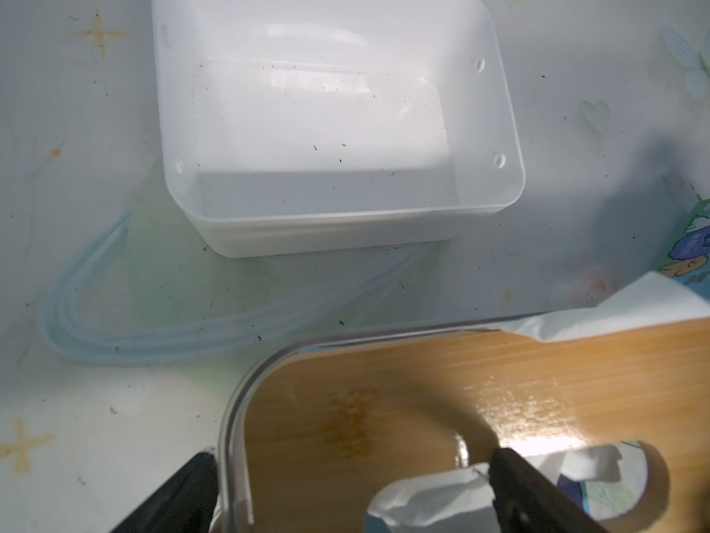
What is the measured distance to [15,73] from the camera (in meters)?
0.175

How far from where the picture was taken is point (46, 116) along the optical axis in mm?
175

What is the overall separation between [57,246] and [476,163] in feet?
0.835

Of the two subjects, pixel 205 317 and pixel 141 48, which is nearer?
pixel 205 317

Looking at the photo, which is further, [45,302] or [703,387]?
[45,302]

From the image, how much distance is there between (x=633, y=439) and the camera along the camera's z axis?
0.094m

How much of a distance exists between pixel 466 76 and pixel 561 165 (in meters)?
0.125

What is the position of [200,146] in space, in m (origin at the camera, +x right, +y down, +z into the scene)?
(-0.096, -0.069, 0.190)

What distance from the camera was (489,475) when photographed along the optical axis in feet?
0.292

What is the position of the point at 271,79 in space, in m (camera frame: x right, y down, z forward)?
(-0.056, -0.117, 0.209)

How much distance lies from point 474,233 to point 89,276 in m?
0.246

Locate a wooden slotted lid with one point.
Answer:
(398, 392)

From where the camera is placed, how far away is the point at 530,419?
3.46 inches

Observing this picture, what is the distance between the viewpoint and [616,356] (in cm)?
9.3

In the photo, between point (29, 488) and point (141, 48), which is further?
point (141, 48)

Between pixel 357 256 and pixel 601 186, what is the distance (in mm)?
239

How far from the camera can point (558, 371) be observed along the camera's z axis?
9.0 centimetres

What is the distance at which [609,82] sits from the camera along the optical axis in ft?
0.991
